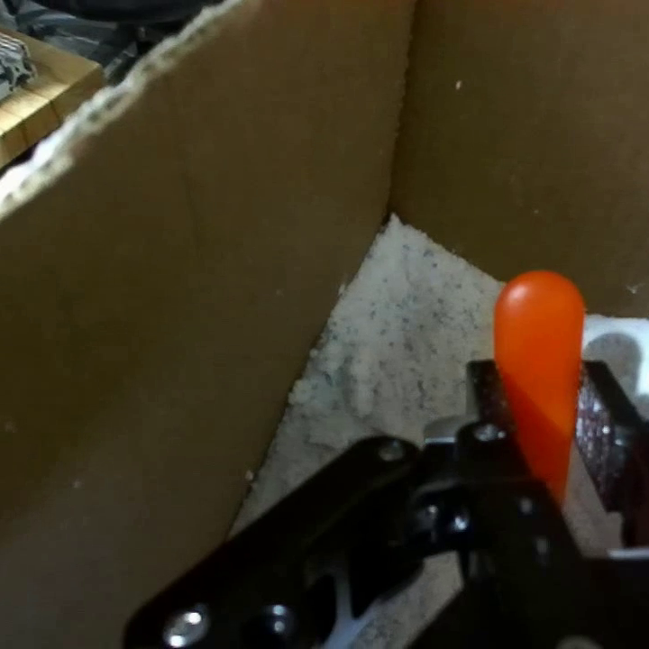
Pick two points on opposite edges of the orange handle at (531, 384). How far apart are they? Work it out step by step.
Physical size ≈ 1.8 cm
Edges: (503, 383), (579, 387)
Size in the image = √((579 - 503)² + (387 - 383)²) = 76 px
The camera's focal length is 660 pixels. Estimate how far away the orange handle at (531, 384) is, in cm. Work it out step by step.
Depth = focal length · physical size / size in the image = 660 · 1.8 / 76 = 15.6 cm
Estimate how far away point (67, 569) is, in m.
0.103
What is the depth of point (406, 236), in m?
0.211
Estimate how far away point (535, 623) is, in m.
0.074
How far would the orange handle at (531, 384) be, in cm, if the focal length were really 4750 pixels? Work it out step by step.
Depth = focal length · physical size / size in the image = 4750 · 1.8 / 76 = 112.5 cm
